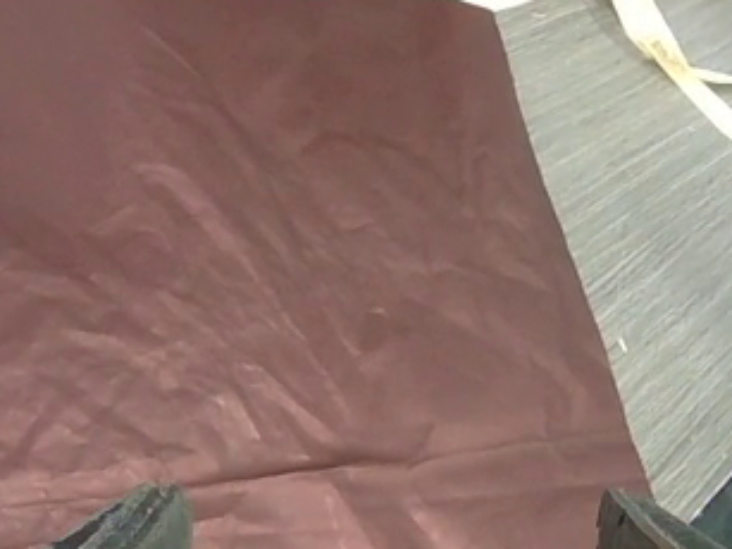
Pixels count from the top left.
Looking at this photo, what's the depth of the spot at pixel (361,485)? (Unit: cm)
I'd say 40 centimeters.
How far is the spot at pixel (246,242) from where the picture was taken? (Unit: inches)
Close to 17 inches.
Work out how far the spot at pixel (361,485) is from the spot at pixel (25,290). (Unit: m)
It's about 0.16 meters.
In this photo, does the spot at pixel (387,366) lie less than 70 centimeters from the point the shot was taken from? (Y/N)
Y
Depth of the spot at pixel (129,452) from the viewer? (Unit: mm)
Somewhere near 357 millimeters.
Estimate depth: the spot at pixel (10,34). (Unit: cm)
Depth: 42 centimeters.
